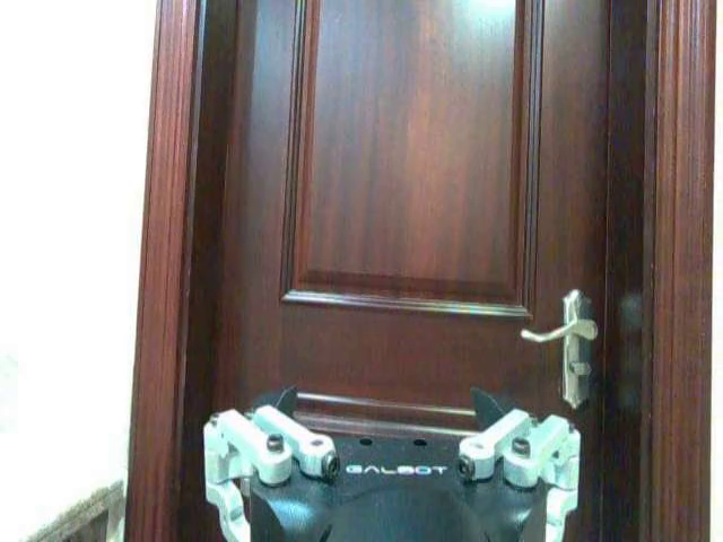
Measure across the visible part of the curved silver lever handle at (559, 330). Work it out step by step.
Real size ≈ 11.8 cm
Opposite edges: (521, 333), (596, 329)
Size in pixels = sqrt((596 - 521)^2 + (333 - 329)^2) = 75 px
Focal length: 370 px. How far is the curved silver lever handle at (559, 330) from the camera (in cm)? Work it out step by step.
Distance = focal length * real size / size in pixels = 370 * 11.8 / 75 = 58.2 cm
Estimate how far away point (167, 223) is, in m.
0.59
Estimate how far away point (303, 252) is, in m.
0.68
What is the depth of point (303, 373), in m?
0.67
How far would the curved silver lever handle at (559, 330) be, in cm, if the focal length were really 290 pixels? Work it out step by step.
Distance = focal length * real size / size in pixels = 290 * 11.8 / 75 = 45.6 cm
